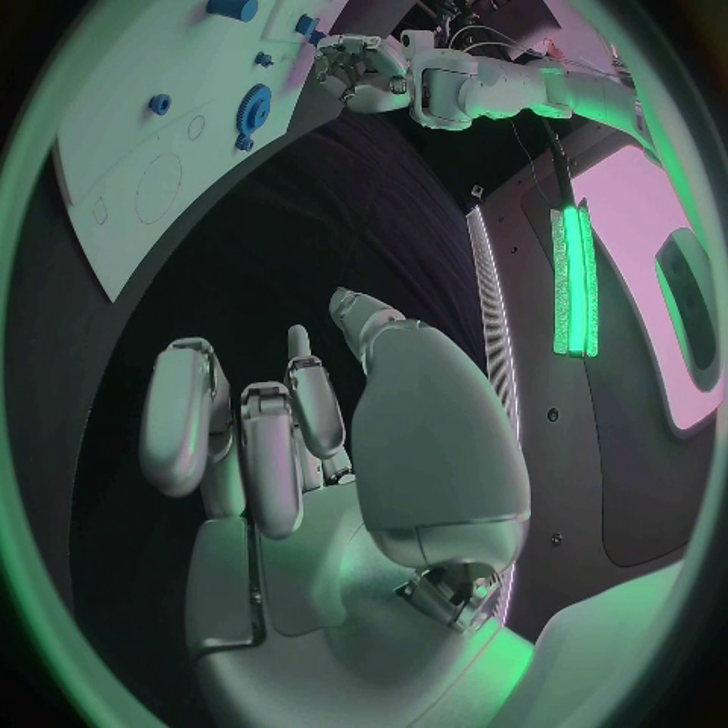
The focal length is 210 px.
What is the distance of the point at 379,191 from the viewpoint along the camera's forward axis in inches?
46.57

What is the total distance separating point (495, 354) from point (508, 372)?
0.167 m

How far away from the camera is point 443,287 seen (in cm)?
134.6

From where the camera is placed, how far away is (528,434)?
112.4cm

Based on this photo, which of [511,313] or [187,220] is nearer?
[187,220]

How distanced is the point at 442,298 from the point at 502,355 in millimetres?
719

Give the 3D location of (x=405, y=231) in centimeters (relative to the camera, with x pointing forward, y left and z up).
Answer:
(122.9, -31.5, 70.0)

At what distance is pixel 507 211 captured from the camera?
190.8 centimetres

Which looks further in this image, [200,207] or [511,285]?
[511,285]

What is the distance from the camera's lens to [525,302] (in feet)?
4.756

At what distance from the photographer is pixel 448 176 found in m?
2.375

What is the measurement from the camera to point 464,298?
1.538 meters

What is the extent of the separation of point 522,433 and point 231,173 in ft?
5.864

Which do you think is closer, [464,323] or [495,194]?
[464,323]

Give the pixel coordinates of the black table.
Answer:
(351, 199)

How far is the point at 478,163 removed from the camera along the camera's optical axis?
206.7cm

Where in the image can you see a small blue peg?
(158, 103)

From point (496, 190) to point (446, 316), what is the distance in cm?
246.6

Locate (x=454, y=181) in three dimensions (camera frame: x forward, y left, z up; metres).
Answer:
(2.402, -1.433, 2.176)
